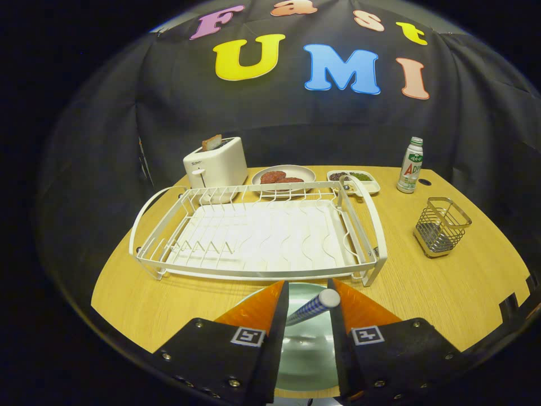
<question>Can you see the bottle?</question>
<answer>yes</answer>
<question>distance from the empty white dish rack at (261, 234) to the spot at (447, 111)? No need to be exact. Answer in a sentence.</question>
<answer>The actual distance between the empty white dish rack at (261, 234) and the spot at (447, 111) is close to 113 cm.</answer>
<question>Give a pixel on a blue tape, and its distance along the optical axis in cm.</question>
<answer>I don't see any blue tape in this image.</answer>
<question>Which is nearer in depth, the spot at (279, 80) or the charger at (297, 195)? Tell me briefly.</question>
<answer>I don't see any charger in this image.</answer>
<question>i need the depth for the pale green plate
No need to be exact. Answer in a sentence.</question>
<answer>The camera sees the pale green plate at a depth of 17 cm.</answer>
